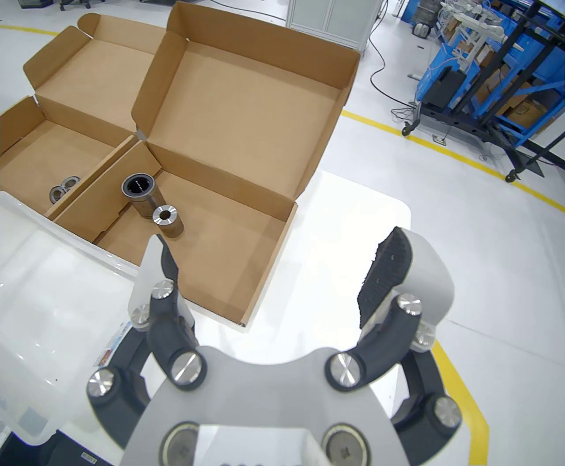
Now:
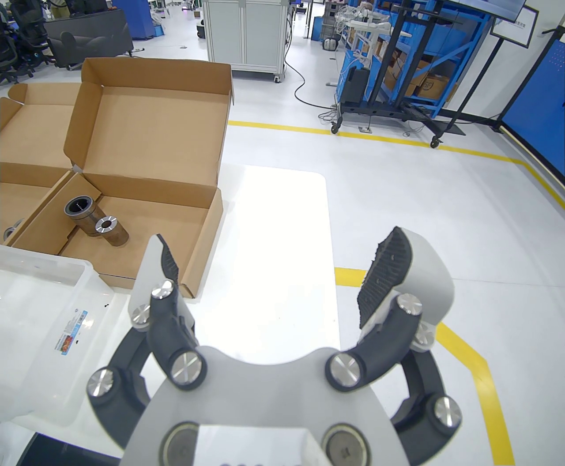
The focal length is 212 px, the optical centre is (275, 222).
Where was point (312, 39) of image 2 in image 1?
[402, 19]
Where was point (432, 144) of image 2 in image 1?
[508, 178]
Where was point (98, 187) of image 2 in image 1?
[159, 161]
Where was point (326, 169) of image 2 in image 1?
[385, 175]
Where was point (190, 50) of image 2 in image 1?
[268, 3]
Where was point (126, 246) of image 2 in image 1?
[180, 241]
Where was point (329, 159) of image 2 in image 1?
[391, 165]
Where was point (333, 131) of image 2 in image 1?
[404, 133]
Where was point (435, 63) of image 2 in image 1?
[538, 88]
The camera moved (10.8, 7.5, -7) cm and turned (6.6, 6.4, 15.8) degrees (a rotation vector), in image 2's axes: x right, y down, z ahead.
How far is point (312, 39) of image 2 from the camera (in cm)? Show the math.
In image 1: (402, 19)
Lens distortion: too large to triangulate
Depth: about 451.5 cm
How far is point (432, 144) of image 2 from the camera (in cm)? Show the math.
In image 1: (508, 178)
Lens distortion: too large to triangulate
Depth: about 189.1 cm
